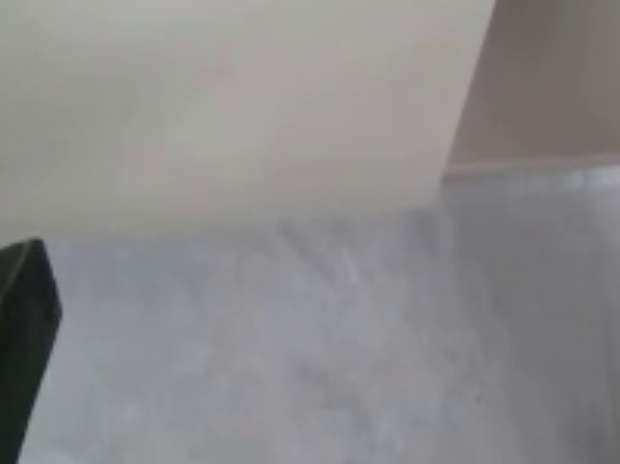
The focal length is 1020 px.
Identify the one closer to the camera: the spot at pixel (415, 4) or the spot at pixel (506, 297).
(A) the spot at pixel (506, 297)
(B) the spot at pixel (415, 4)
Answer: (B) the spot at pixel (415, 4)
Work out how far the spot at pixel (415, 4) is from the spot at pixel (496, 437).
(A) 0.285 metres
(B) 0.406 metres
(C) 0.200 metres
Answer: (B) 0.406 metres
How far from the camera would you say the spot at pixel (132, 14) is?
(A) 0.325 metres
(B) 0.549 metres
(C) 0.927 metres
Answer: (A) 0.325 metres
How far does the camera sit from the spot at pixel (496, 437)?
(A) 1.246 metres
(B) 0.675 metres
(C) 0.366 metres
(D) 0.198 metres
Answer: (B) 0.675 metres
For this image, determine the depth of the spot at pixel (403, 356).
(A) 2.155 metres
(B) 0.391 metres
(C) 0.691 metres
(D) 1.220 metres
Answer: (C) 0.691 metres
